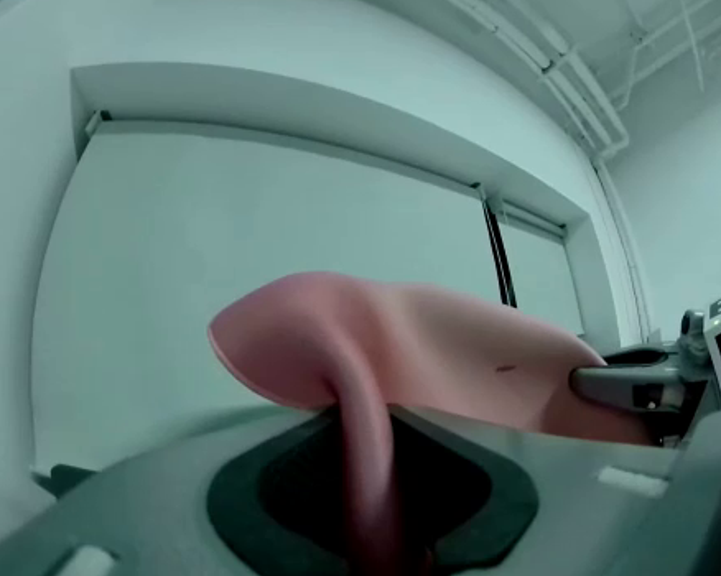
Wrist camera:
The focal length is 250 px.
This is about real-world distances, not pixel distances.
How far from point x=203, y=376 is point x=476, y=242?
85.2 cm
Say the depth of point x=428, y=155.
73.2 cm
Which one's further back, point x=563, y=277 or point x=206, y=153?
Point x=563, y=277
